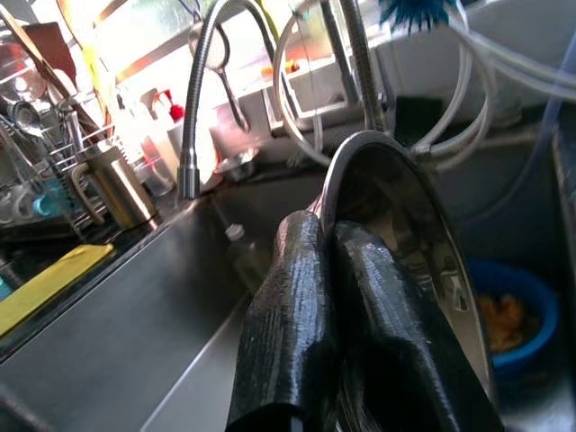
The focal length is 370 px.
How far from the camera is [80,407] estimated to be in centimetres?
47.1

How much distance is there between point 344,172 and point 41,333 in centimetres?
49.6

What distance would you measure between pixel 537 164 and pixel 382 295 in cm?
39.6

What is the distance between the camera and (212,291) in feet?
2.12

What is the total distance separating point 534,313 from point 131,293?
535mm

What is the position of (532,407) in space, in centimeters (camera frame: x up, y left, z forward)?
(-19.0, -24.1, 34.5)

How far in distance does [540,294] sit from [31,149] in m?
0.81

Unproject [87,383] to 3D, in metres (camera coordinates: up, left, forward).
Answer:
(-0.232, 0.264, 0.481)

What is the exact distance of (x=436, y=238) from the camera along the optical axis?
0.20m

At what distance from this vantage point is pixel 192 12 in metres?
0.57

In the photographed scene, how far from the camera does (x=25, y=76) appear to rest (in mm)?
637

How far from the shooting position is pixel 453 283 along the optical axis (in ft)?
0.63

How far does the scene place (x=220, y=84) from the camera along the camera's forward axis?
2.057 feet

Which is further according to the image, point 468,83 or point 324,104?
point 324,104

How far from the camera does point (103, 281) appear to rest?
0.51 m

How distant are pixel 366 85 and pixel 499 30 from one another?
188 millimetres

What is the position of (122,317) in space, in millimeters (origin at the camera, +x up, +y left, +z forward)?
(-155, 237, 527)

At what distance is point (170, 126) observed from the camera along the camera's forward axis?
2.116 feet

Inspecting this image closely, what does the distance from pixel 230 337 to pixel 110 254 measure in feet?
0.81

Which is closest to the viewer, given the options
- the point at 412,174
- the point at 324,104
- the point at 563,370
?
the point at 412,174

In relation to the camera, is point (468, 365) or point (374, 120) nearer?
point (468, 365)

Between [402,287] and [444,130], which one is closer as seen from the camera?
[402,287]

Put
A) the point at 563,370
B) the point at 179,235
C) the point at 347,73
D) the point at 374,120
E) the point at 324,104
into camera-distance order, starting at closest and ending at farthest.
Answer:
1. the point at 374,120
2. the point at 563,370
3. the point at 347,73
4. the point at 324,104
5. the point at 179,235
